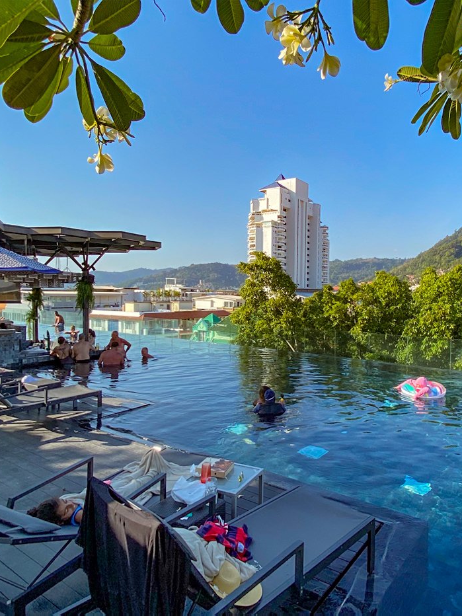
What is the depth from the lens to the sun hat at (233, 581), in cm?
239.6
